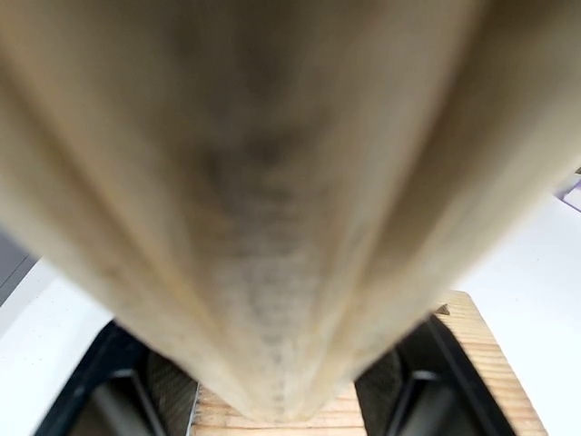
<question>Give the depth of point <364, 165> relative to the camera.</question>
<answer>4.9 cm</answer>
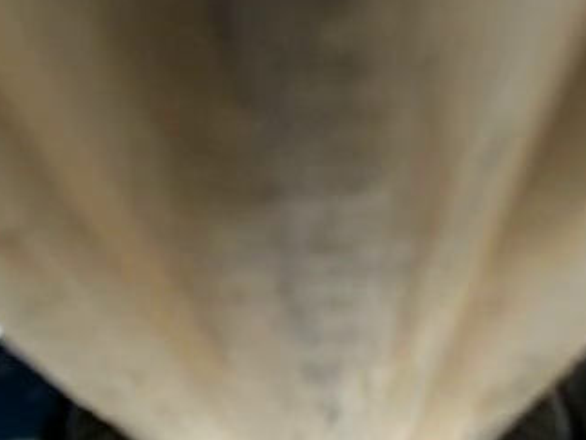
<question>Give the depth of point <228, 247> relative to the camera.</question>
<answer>5.5 cm</answer>
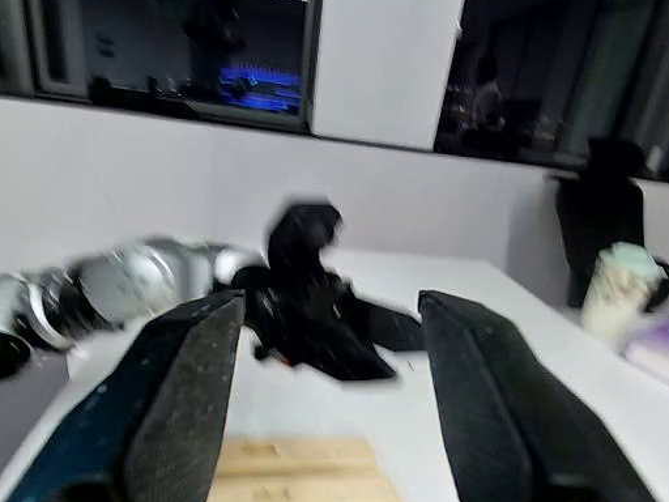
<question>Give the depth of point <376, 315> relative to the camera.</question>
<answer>25.7 cm</answer>
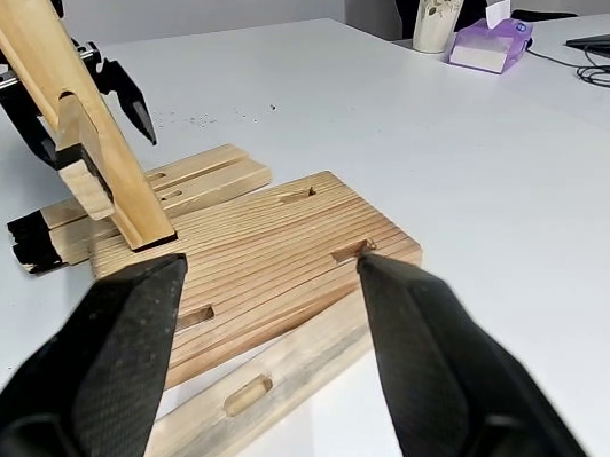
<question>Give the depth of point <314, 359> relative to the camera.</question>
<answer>19.7 cm</answer>
